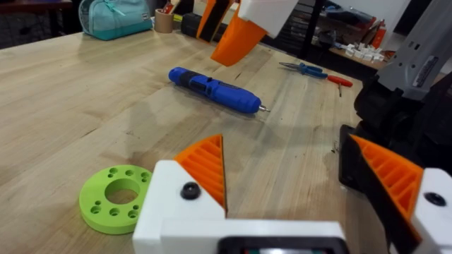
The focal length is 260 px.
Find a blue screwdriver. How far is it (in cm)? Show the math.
Pixel: (223, 92)
Edge pixels: (169, 71), (269, 111)
Span in pixels = sqrt((269 - 169)**2 + (111 - 71)**2) = 108 px
Actual span ~ 23.7 cm
Depth = focal length * actual span / span in pixels = 260 * 23.7 / 108 = 57.1 cm
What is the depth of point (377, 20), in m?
2.051
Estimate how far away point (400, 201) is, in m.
0.116
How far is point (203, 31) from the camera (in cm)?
31.7
